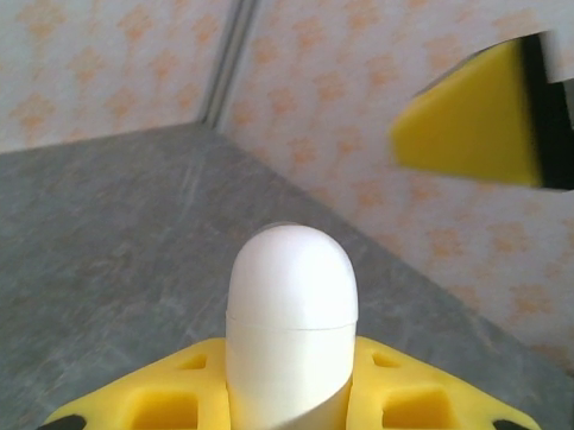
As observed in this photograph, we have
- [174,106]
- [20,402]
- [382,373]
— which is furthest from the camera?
[174,106]

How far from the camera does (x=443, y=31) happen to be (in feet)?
2.101

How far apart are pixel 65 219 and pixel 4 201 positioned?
67mm

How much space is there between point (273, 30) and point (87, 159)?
380 mm

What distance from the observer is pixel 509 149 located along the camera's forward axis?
7.03 inches

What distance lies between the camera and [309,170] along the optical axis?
822 millimetres

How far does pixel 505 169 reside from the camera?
18.0 cm

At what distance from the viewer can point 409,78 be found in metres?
0.685

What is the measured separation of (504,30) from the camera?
600 millimetres

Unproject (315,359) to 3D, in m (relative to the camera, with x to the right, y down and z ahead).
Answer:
(0.004, 0.021, 0.068)

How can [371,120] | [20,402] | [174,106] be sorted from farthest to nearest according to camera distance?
[174,106] > [371,120] > [20,402]

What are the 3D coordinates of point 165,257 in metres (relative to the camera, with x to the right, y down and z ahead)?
(-0.136, 0.047, 0.526)

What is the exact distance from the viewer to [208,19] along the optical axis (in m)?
0.759

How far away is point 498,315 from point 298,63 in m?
0.507

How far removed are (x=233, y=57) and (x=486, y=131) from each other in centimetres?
70.7

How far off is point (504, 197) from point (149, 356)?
0.515 meters

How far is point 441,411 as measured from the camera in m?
0.070

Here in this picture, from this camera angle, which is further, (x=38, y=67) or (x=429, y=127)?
(x=38, y=67)

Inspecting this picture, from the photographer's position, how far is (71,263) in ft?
1.535

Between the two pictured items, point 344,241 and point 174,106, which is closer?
point 344,241

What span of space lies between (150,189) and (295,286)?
58.2 cm

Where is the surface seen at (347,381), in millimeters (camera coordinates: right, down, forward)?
(9, 25, 73)

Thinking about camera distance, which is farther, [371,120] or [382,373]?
[371,120]
